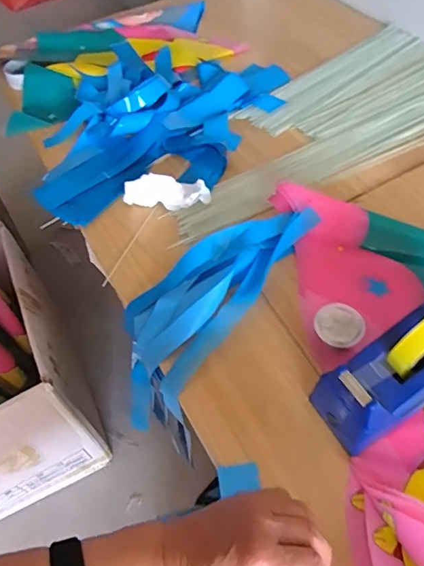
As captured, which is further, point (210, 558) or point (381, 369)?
point (381, 369)

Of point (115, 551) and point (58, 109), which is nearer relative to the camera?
point (115, 551)

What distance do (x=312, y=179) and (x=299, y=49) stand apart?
515mm

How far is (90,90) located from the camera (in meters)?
0.81

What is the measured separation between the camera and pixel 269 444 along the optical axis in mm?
443

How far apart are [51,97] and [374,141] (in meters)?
0.61

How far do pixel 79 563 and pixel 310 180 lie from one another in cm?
56.5

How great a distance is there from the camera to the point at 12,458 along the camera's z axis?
0.71m

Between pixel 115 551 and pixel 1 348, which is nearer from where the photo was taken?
pixel 115 551

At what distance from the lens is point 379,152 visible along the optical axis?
2.362 feet

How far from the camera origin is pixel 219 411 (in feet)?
1.54

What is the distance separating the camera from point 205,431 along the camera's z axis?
0.47 meters

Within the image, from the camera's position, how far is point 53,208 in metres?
0.67

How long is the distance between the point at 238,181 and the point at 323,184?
0.421ft

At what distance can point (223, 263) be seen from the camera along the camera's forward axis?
1.831ft

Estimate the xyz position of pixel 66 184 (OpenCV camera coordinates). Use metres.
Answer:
(-0.231, -0.157, 0.701)

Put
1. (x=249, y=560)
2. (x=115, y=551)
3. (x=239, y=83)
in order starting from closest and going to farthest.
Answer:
(x=249, y=560) → (x=115, y=551) → (x=239, y=83)

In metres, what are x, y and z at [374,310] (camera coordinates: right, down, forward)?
(0.200, 0.032, 0.551)

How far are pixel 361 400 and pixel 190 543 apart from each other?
0.18 metres

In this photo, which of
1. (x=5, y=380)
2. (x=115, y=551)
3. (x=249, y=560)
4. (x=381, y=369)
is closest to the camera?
(x=249, y=560)

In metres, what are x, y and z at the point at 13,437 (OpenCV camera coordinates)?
(-0.294, 0.228, 0.666)

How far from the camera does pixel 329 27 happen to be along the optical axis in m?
1.01

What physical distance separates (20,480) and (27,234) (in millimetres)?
689
